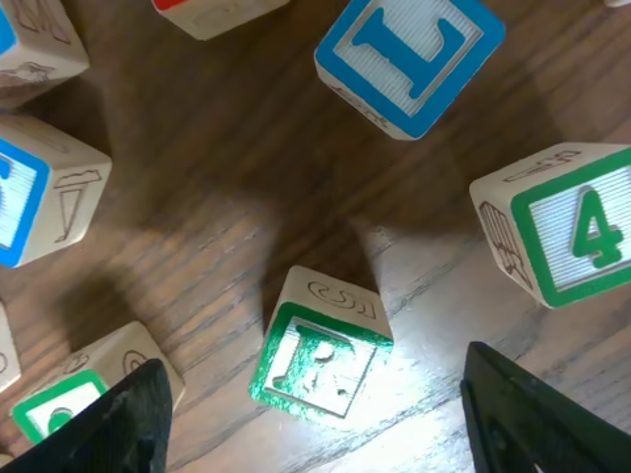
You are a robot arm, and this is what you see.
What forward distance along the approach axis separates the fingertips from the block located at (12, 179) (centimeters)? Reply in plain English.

Looking down the gripper's axis, the fingertips are behind the block located at (12, 179) by 2.6 cm.

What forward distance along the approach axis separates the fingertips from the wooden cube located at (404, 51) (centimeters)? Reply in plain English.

Looking down the gripper's axis, the fingertips are behind the wooden cube located at (404, 51) by 2.6 cm.

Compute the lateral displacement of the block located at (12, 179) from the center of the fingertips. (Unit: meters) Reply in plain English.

Measured left/right from the fingertips, the block located at (12, 179) sits 0.070 m left.

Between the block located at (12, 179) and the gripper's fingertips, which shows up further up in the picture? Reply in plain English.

In the picture, the block located at (12, 179) appears further up.

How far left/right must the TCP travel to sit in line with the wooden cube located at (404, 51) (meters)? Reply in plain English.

To be in line with the wooden cube located at (404, 51), the fingertips should slide 0.021 m right.

